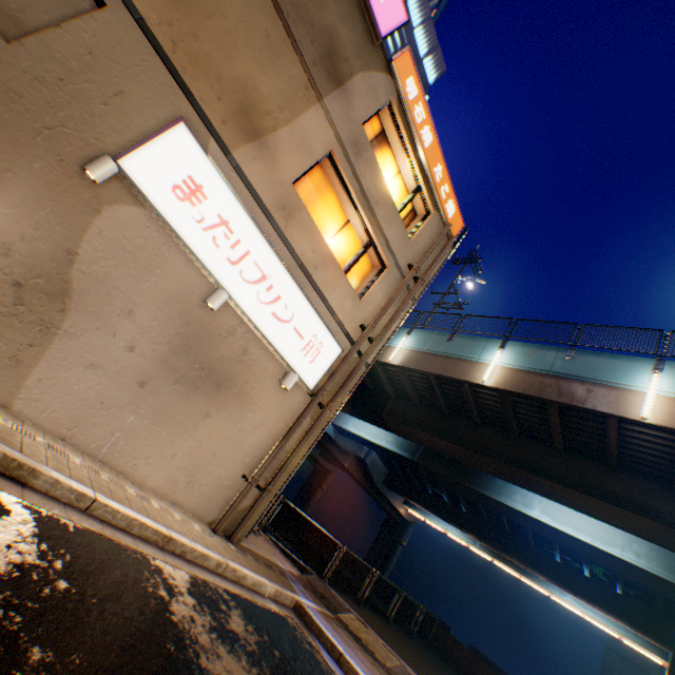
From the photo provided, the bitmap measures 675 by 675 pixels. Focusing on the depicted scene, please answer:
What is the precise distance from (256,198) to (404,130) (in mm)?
5797

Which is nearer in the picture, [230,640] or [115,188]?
[230,640]

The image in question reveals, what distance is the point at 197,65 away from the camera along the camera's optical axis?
6.29 meters

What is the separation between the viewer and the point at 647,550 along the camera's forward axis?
14.7 m

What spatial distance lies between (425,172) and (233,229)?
7371 mm

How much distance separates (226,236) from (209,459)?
4.77 m

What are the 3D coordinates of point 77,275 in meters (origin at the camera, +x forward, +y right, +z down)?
(5.49, -4.23, -1.00)

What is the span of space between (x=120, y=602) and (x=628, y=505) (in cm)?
1526

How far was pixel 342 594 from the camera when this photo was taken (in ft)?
35.3

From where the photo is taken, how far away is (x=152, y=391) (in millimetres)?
6461

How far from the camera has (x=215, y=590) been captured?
534 centimetres

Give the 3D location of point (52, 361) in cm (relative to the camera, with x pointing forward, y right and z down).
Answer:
(541, -458, 38)

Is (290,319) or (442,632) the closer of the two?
(290,319)

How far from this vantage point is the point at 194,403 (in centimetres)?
703

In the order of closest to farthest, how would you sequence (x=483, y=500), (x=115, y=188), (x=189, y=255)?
(x=115, y=188) → (x=189, y=255) → (x=483, y=500)

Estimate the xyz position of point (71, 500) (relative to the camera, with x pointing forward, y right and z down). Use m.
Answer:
(4.41, -3.48, 2.13)

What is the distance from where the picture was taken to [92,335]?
18.8ft

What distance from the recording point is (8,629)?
2.34 metres

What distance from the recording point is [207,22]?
20.7ft

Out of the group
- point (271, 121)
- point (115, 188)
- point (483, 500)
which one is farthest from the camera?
point (483, 500)

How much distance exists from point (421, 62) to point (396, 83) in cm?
5627

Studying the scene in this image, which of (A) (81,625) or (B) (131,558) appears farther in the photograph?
(B) (131,558)

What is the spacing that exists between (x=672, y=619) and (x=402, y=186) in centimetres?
2941
